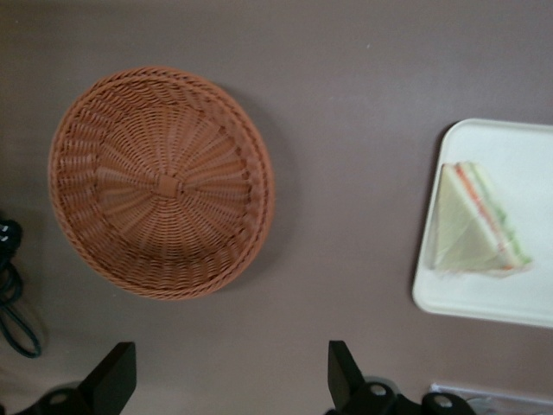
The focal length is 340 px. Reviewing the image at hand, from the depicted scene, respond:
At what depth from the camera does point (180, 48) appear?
0.433m

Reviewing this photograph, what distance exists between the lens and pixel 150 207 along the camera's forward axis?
18.38 inches

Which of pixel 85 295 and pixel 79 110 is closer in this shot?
pixel 79 110

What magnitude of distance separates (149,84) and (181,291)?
0.263 m

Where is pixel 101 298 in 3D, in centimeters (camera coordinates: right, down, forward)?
(-27.4, 13.4, 51.5)

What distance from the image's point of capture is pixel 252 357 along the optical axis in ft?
1.690

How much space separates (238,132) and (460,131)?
281 millimetres

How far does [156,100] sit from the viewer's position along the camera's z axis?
432 mm

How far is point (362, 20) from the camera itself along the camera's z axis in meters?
0.411

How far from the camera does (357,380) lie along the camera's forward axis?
0.113 meters

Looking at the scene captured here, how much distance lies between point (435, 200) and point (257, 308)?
0.961ft

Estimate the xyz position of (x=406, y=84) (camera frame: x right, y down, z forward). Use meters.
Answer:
(0.161, -0.161, 0.422)

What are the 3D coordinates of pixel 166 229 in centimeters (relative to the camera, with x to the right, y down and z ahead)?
(-15.8, 2.5, 47.1)

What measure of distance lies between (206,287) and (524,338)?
0.456 m

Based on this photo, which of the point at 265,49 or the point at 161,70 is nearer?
the point at 161,70

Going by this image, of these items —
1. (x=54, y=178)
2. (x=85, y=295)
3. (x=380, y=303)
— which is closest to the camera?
(x=54, y=178)

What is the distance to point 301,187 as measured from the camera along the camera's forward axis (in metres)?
0.457

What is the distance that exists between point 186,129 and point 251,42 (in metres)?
0.139

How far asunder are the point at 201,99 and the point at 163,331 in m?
0.351

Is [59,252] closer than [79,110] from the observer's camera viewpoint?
No

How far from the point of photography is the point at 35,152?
476 mm

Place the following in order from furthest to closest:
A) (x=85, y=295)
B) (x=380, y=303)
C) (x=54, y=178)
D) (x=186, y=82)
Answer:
(x=85, y=295) → (x=380, y=303) → (x=54, y=178) → (x=186, y=82)

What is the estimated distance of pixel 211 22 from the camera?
1.392 feet
